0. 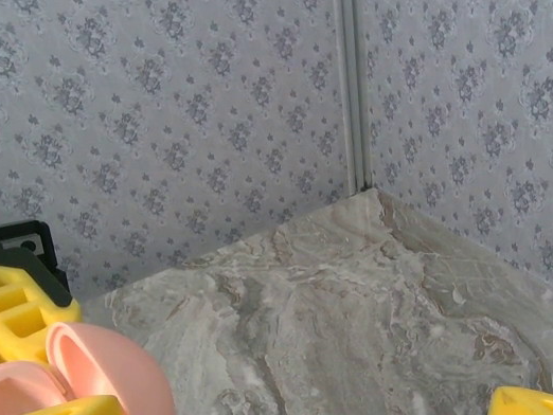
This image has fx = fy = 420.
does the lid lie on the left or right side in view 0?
left
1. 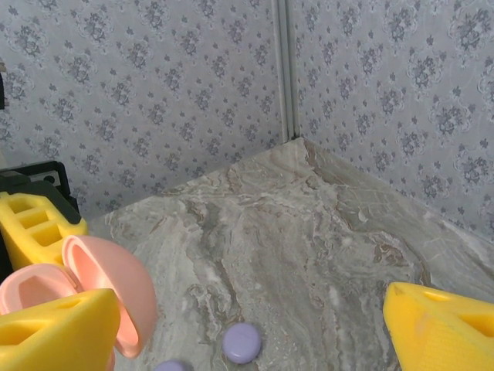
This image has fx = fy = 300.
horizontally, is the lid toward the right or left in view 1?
left
